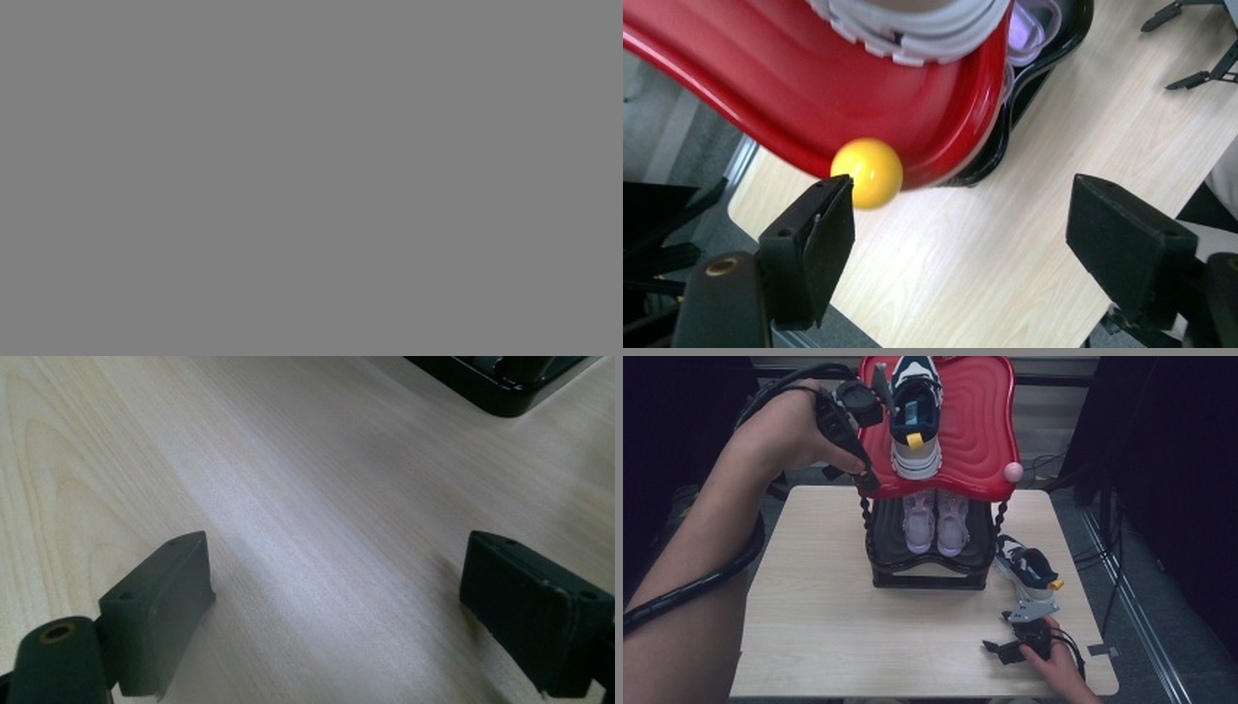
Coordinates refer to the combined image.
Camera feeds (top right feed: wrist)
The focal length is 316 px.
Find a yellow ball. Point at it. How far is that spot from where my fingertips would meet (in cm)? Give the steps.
Where the fingertips would meet: at (957, 195), depth ≈ 11.4 cm
Yellow ball: at (869, 173), depth ≈ 13.1 cm
Forward = object depth − fingertip depth = 13.1 − 11.4 = 1.7 cm
Right of the fingertips ≈ -3.5 cm
Down from the fingertips ≈ -0.8 cm
Distance = √(forward² + right² + down²) = √(1.7² + (-3.5)² + (-0.8)²) = 4.0 cm
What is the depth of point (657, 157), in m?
1.477
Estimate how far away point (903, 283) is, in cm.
48.9
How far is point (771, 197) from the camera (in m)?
0.541
